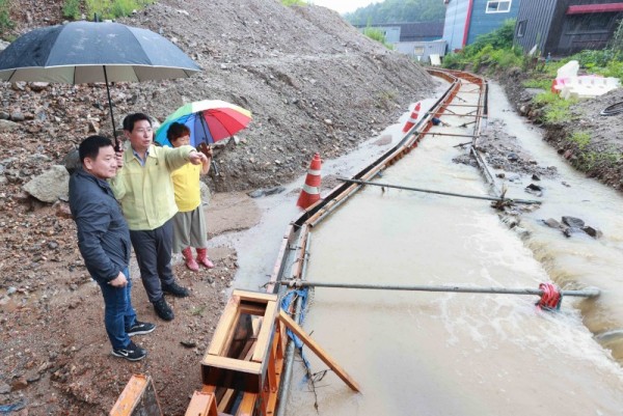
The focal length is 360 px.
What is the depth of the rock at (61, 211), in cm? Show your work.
Edge pixels: (52, 207), (69, 207)
Physical span ~ 23.0 cm
Span in the image = 69 - 52 = 17 px
Depth = focal length * physical span / span in the image = 360 * 23.0 / 17 = 487.1 cm
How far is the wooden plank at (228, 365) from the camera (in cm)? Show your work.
Edge pixels: (202, 359), (261, 369)
Physical span ~ 29.9 cm
Span in the image = sqrt((261 - 202)**2 + (369 - 359)**2) = 60 px
Depth = focal length * physical span / span in the image = 360 * 29.9 / 60 = 179.4 cm
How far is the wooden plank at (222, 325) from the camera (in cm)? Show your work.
Edge pixels: (238, 295), (214, 355)
Physical span ~ 36.0 cm
Span in the image = sqrt((238 - 214)**2 + (355 - 295)**2) = 65 px
Depth = focal length * physical span / span in the image = 360 * 36.0 / 65 = 199.4 cm
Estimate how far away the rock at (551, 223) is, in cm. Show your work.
Edge pixels: (542, 219), (561, 226)
Physical span ~ 34.8 cm
Span in the image = sqrt((561 - 542)**2 + (226 - 219)**2) = 20 px
Depth = focal length * physical span / span in the image = 360 * 34.8 / 20 = 626.4 cm
